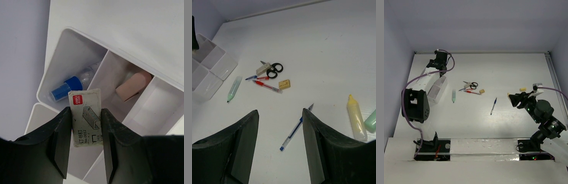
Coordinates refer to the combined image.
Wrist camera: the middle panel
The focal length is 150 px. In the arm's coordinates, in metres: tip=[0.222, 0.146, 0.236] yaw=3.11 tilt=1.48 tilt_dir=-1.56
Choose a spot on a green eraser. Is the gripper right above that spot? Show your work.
Green eraser: at (375, 119)
Going straight down, the gripper lands at: (328, 155)
Offset right in the picture ~ 0.105 m
Offset up in the picture ~ 0.053 m
Picture right, in the arm's axes = (cos(yaw), sin(yaw)) = (cos(3.11), sin(3.11)) = (-1.000, 0.032)
Picture up, in the arm's axes = (-sin(yaw), cos(yaw)) = (-0.032, -1.000)
Move = offset right * picture right + offset up * picture up = 0.105 * (-1.000, 0.032) + 0.053 * (-0.032, -1.000) = (-0.107, -0.050) m
Target = tip + move = (0.222, 0.146) + (-0.107, -0.050) = (0.115, 0.096) m
Distance to move = sqrt((-0.107)**2 + (-0.050)**2) = 0.118 m
Lined up (within 0.02 m)? 0.118 >= 0.02, so no
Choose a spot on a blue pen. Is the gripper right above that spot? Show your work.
Blue pen: at (294, 132)
Going straight down, the gripper lands at: (328, 155)
Offset right in the picture ~ -0.071 m
Offset up in the picture ~ 0.060 m
Picture right, in the arm's axes = (cos(yaw), sin(yaw)) = (cos(3.11), sin(3.11)) = (-1.000, 0.032)
Picture up, in the arm's axes = (-sin(yaw), cos(yaw)) = (-0.032, -1.000)
Move = offset right * picture right + offset up * picture up = -0.071 * (-1.000, 0.032) + 0.060 * (-0.032, -1.000) = (0.069, -0.062) m
Target = tip + move = (0.222, 0.146) + (0.069, -0.062) = (0.291, 0.084) m
Distance to move = sqrt(0.069**2 + (-0.062)**2) = 0.093 m
Lined up (within 0.02 m)? 0.093 >= 0.02, so no
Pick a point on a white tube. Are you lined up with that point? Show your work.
White tube: at (262, 69)
Going straight down, the gripper lands at: (328, 155)
Offset right in the picture ~ -0.166 m
Offset up in the picture ~ 0.285 m
Picture right, in the arm's axes = (cos(yaw), sin(yaw)) = (cos(3.11), sin(3.11)) = (-1.000, 0.032)
Picture up, in the arm's axes = (-sin(yaw), cos(yaw)) = (-0.032, -1.000)
Move = offset right * picture right + offset up * picture up = -0.166 * (-1.000, 0.032) + 0.285 * (-0.032, -1.000) = (0.157, -0.290) m
Target = tip + move = (0.222, 0.146) + (0.157, -0.290) = (0.379, -0.144) m
Distance to move = sqrt(0.157**2 + (-0.290)**2) = 0.330 m
Lined up (within 0.02 m)? 0.330 >= 0.02, so no
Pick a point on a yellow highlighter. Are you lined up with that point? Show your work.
Yellow highlighter: at (355, 117)
Going straight down, the gripper lands at: (328, 155)
Offset right in the picture ~ 0.072 m
Offset up in the picture ~ 0.066 m
Picture right, in the arm's axes = (cos(yaw), sin(yaw)) = (cos(3.11), sin(3.11)) = (-1.000, 0.032)
Picture up, in the arm's axes = (-sin(yaw), cos(yaw)) = (-0.032, -1.000)
Move = offset right * picture right + offset up * picture up = 0.072 * (-1.000, 0.032) + 0.066 * (-0.032, -1.000) = (-0.074, -0.064) m
Target = tip + move = (0.222, 0.146) + (-0.074, -0.064) = (0.148, 0.082) m
Distance to move = sqrt((-0.074)**2 + (-0.064)**2) = 0.098 m
Lined up (within 0.02 m)? 0.098 >= 0.02, so no
